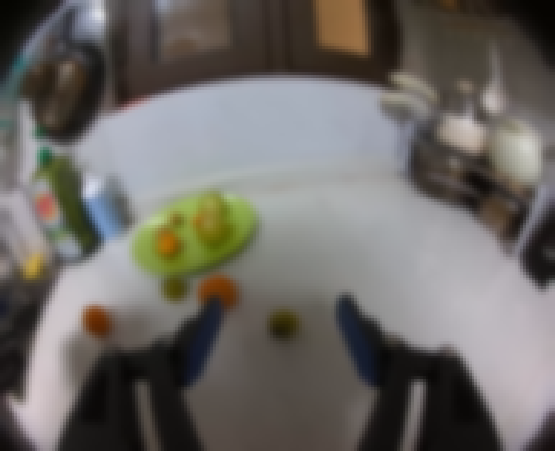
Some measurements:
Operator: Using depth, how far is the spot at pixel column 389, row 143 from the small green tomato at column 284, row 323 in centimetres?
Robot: 53.8
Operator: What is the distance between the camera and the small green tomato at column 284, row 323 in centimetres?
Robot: 18.6
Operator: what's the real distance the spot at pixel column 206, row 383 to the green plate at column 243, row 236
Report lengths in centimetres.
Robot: 20.2
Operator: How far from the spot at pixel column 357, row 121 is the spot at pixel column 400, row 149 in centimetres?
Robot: 17.9
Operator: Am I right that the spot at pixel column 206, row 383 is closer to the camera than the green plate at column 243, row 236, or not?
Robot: Yes
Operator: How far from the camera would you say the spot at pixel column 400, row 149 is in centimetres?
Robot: 50.7
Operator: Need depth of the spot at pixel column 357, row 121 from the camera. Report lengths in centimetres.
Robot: 43.3
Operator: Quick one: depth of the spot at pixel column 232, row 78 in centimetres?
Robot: 36.2
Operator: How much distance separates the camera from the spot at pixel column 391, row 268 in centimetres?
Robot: 26.2
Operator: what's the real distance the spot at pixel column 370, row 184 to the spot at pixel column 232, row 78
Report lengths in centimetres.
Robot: 40.7
